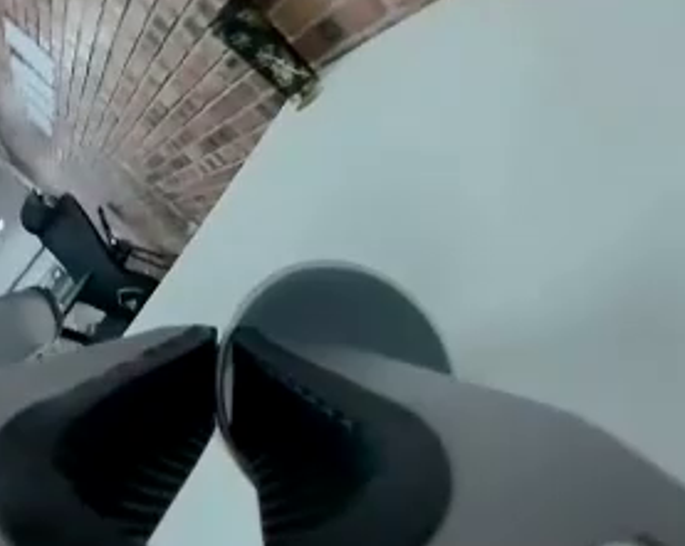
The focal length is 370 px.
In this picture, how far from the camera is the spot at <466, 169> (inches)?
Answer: Approx. 9.6 in.
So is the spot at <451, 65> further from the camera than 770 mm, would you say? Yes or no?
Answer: No.
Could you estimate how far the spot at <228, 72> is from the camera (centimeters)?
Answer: Approx. 68.1 cm.
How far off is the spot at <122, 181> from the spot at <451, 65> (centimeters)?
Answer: Approx. 202.3 cm.
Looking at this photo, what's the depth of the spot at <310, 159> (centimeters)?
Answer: Approx. 41.0 cm.
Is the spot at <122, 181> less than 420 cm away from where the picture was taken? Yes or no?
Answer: Yes.
